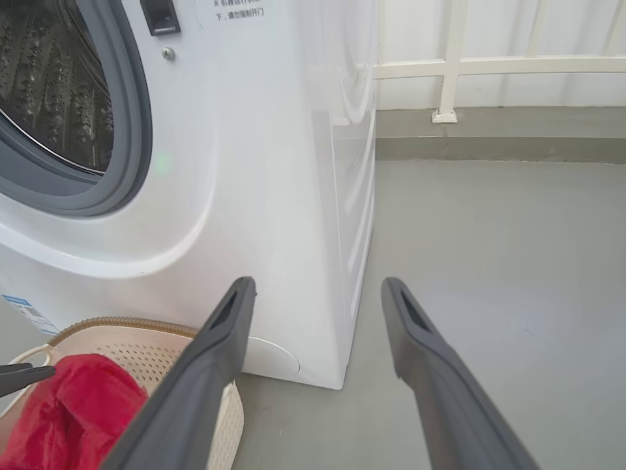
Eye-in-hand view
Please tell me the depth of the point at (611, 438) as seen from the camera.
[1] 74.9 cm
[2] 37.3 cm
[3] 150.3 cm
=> 2
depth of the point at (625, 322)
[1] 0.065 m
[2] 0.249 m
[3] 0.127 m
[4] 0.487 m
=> 4
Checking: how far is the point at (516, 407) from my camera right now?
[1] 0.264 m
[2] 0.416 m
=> 2
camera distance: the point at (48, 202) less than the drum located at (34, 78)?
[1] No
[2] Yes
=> 2
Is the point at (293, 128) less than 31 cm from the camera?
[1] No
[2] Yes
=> 2
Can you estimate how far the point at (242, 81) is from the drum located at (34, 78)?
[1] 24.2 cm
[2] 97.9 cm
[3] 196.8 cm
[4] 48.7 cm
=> 4
